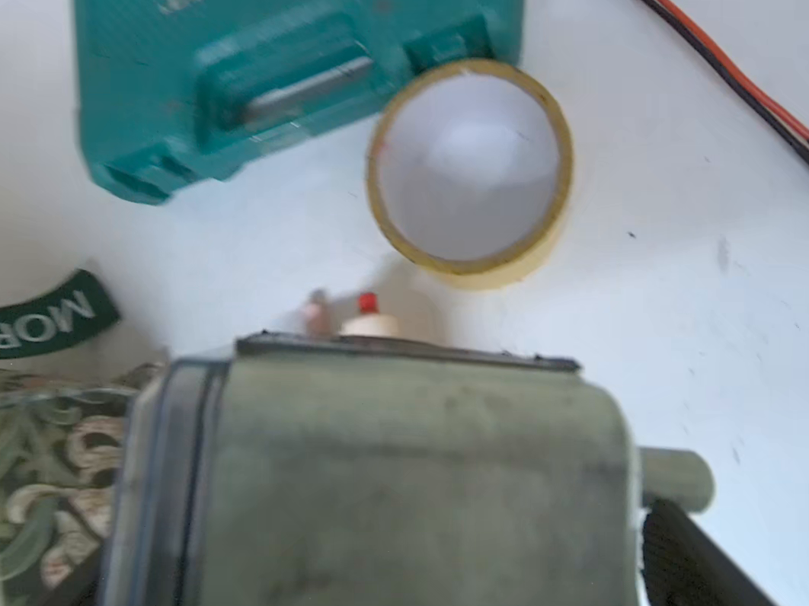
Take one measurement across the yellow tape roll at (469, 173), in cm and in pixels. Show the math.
Real size ≈ 8.9 cm
Edges: (381, 117), (561, 221)
Size in pixels = sqrt((561 - 381)^2 + (221 - 117)^2) = 208 px
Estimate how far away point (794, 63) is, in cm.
24.1
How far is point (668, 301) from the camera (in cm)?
23.2
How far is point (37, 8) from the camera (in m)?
0.40
